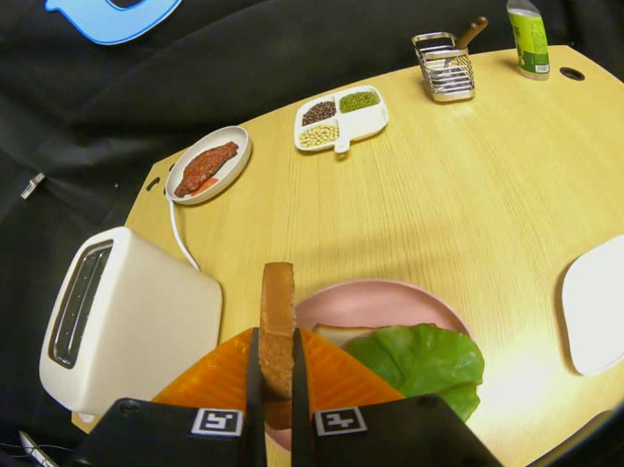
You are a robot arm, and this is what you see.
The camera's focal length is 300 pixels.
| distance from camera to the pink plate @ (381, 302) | 26.2 cm |
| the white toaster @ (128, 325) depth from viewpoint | 19.7 cm |
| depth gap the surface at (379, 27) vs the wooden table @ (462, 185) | 14.3 cm |
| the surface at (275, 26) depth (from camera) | 44.7 cm |
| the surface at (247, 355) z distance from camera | 11.4 cm |
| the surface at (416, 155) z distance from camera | 36.5 cm |
